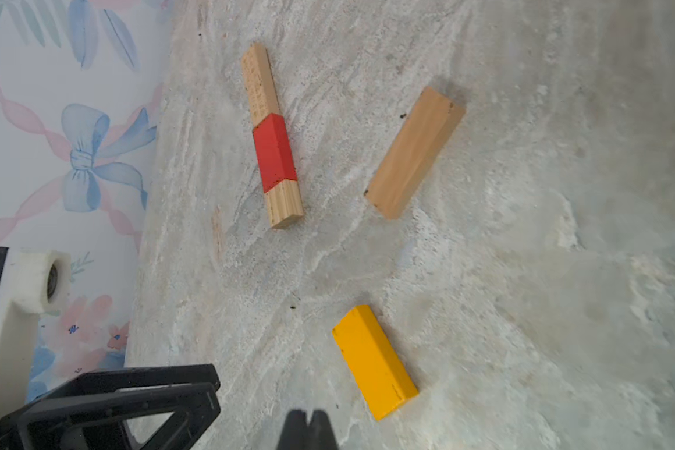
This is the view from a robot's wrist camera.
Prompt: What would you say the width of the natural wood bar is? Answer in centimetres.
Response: 2.8

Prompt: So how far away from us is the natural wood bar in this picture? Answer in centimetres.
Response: 24.3

